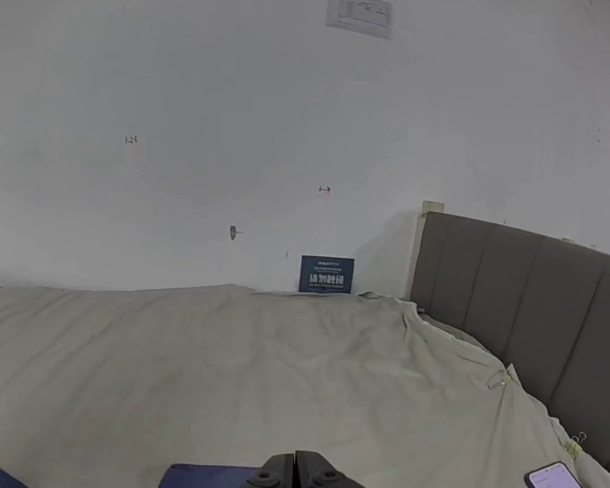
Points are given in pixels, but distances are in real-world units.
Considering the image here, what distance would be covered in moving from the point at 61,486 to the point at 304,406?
1.144ft

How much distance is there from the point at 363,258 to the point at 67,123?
109.0 cm

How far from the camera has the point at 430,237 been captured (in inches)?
37.13

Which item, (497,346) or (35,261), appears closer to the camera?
(497,346)

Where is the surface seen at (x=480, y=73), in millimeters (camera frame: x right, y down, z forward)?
(647, -680, 1040)

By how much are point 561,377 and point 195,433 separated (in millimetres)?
572

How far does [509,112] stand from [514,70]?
200 mm

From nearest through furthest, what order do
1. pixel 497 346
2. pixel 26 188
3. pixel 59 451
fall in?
pixel 59 451
pixel 497 346
pixel 26 188

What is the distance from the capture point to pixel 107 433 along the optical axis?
1.044ft

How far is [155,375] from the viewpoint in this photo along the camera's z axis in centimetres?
46.8

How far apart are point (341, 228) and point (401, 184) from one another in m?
0.253

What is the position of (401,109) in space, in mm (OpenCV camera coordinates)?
(315, -462, 1024)

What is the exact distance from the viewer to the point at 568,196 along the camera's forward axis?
1.198 metres

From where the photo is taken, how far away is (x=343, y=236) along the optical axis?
3.492ft

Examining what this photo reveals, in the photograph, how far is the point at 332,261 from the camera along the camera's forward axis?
1072mm

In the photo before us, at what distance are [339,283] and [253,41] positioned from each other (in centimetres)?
84.2

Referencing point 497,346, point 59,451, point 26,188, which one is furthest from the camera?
point 26,188

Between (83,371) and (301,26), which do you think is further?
(301,26)

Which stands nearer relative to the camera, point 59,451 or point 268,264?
point 59,451

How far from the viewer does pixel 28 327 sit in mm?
554

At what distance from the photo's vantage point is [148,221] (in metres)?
0.949

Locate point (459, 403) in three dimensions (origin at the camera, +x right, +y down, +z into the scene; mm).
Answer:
(255, 248, 445)

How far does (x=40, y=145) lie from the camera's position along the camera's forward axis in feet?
2.748
